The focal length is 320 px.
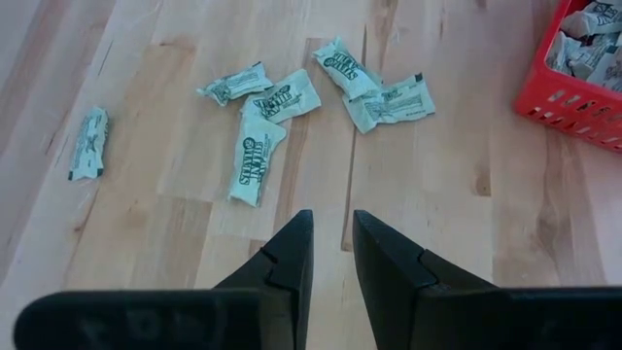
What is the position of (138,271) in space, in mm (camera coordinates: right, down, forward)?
(-109, 63, 202)

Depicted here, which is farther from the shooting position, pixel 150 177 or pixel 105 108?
pixel 105 108

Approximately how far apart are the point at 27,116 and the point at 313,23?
0.781 ft

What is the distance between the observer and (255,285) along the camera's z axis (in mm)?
60

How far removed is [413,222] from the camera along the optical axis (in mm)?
192

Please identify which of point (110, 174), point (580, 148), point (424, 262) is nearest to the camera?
point (424, 262)

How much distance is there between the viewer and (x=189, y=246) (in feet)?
0.67

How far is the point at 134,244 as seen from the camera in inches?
8.19

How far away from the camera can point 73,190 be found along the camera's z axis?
225 mm

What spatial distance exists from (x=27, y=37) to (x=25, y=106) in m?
0.07

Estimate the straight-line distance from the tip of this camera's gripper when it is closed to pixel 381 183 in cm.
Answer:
10.0

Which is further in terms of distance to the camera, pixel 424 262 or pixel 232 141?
pixel 232 141

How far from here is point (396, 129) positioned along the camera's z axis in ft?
0.69

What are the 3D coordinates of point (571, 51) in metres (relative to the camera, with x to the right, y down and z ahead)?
(0.166, -0.077, 0.198)

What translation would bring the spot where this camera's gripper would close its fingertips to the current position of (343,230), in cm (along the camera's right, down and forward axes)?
(1.1, 1.7, 8.6)

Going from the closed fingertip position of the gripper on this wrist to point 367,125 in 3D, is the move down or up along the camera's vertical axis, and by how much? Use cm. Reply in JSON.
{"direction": "up", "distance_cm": 4.9}

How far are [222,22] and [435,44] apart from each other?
0.549 ft

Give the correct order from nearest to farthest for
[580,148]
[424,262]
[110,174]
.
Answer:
[424,262]
[580,148]
[110,174]

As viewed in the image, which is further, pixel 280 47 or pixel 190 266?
pixel 280 47

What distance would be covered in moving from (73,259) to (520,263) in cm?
27.9

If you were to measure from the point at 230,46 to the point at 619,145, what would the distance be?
0.26 m

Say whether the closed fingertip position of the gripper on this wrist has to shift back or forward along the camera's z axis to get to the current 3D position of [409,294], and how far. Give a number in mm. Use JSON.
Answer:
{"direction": "back", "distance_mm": 50}

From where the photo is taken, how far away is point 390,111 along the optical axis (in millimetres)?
212

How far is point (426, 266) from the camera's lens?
66mm

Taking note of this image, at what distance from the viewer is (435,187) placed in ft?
0.65

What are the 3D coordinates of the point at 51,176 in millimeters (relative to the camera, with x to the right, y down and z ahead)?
(-189, 3, 231)

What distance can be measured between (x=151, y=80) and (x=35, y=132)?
98 mm
